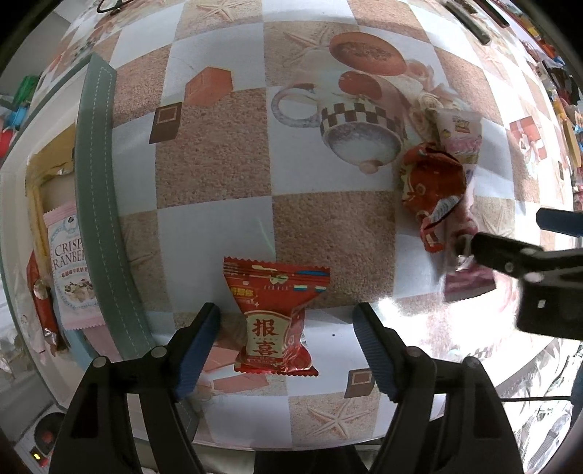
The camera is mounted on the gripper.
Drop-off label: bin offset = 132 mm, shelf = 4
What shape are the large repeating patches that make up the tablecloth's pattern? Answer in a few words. Squares
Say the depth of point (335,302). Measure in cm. 11.5 cm
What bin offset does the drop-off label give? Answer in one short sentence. The bin offset is 132 mm.
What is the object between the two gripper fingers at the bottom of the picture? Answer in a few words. A small red packet
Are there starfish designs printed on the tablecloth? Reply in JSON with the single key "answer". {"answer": "yes"}
